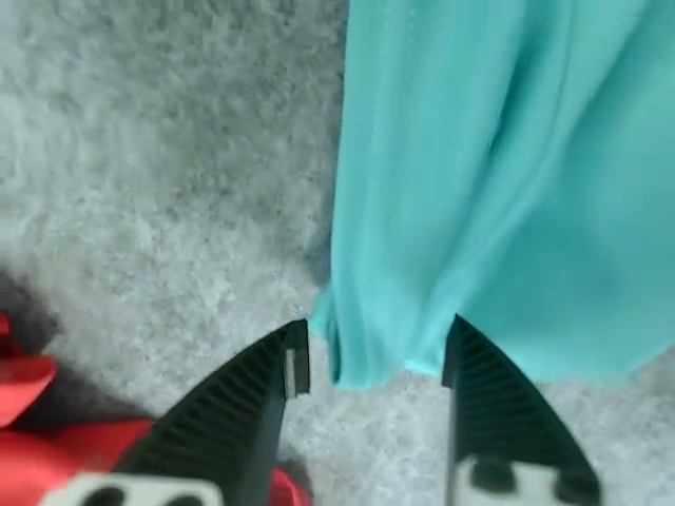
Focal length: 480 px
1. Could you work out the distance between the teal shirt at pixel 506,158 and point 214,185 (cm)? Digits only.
8
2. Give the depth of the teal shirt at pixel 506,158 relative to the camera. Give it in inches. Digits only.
5
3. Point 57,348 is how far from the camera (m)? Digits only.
0.15
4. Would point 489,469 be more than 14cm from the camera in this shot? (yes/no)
no
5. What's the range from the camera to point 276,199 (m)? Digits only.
0.14
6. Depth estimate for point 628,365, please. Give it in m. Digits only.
0.14
